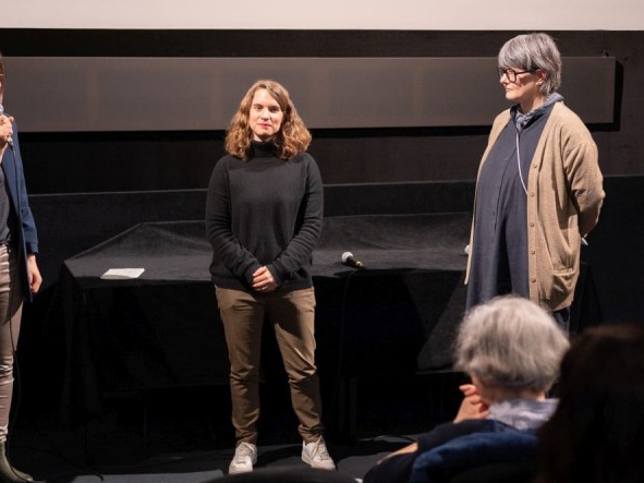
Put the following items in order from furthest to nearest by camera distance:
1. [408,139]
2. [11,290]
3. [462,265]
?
1. [408,139]
2. [462,265]
3. [11,290]

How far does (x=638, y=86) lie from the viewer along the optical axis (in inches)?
210

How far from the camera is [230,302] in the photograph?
3759 millimetres

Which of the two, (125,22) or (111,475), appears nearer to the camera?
(111,475)

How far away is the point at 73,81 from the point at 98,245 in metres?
0.73

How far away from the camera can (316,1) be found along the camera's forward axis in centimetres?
494

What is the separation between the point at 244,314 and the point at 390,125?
1.63 metres

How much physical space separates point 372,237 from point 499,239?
132 cm

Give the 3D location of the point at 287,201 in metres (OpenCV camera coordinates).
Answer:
(-0.12, -0.14, 3.72)

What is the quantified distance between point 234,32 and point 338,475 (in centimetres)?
330

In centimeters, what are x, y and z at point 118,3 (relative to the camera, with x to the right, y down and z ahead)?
(-87, -101, 471)

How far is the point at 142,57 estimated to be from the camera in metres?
4.78

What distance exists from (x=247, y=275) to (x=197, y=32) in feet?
5.11

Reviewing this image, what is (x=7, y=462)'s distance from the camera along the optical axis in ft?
12.3

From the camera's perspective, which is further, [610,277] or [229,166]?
[610,277]

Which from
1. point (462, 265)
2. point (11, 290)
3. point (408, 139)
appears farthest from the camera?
point (408, 139)

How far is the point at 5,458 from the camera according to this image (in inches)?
148

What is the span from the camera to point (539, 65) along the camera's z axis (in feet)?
11.2

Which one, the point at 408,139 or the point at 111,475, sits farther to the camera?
the point at 408,139

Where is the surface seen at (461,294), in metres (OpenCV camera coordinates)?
(0.54, 0.21, 4.27)

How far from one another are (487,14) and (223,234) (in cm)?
206

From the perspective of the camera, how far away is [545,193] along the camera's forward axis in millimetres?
3425

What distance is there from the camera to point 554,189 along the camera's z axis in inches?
135
